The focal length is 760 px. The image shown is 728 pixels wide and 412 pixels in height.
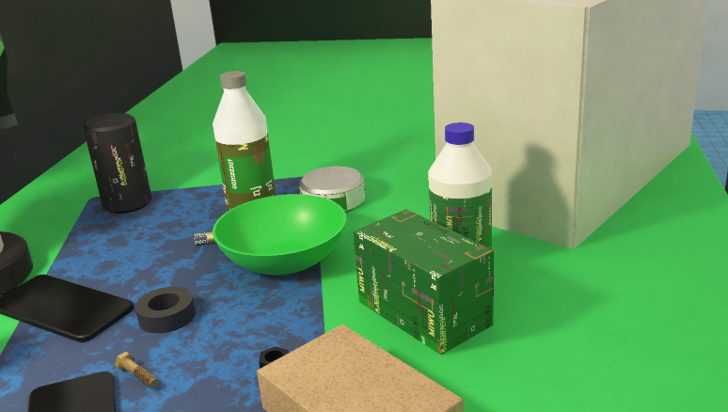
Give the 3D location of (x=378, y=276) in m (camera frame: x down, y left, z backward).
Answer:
(0.068, -0.014, -0.743)

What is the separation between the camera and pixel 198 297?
2.694 feet

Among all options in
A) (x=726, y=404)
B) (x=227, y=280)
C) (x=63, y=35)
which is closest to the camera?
(x=726, y=404)

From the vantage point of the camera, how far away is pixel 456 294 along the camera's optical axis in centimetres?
68.7

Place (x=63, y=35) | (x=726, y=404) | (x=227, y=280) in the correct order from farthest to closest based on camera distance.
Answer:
(x=63, y=35) > (x=227, y=280) > (x=726, y=404)

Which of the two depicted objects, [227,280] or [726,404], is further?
[227,280]

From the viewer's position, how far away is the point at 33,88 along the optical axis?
4.427ft

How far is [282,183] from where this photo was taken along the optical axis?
3.544 ft

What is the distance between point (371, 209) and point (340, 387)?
0.407m

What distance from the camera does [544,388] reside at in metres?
0.649

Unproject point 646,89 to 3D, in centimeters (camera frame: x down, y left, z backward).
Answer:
(-14.0, -34.1, -91.7)

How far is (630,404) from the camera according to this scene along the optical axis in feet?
2.046

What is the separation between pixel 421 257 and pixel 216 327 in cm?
22.5

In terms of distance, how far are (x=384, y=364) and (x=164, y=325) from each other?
0.254 meters

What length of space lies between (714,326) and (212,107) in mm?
982

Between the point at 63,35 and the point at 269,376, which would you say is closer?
the point at 269,376

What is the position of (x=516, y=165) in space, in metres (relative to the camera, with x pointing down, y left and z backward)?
(-0.046, -0.174, -0.865)

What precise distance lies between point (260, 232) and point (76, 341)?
246 millimetres

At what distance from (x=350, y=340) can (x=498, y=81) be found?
0.348 meters

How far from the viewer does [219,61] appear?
1724 millimetres

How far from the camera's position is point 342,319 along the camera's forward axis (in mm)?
765

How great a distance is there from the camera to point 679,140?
1063 mm
